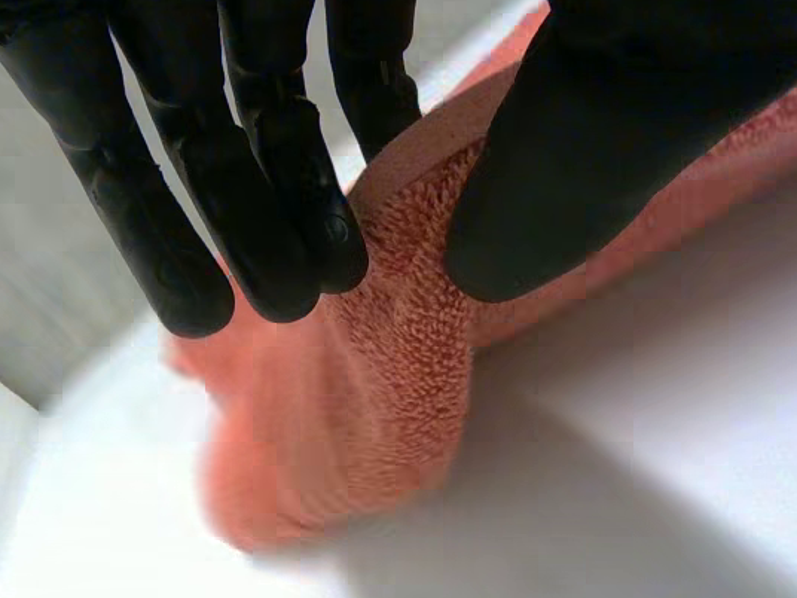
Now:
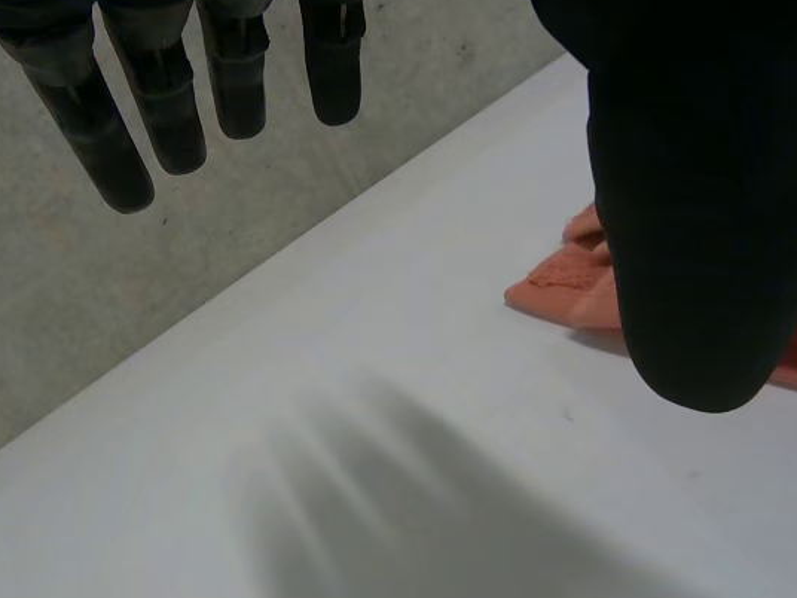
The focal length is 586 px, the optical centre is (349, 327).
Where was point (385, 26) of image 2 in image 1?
out of view
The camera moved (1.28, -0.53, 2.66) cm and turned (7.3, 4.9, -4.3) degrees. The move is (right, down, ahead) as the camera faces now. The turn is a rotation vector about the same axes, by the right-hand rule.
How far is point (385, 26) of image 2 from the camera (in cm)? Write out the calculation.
Match in image 1: out of view, so can't triangulate
Estimated depth ≈ 68.2 cm
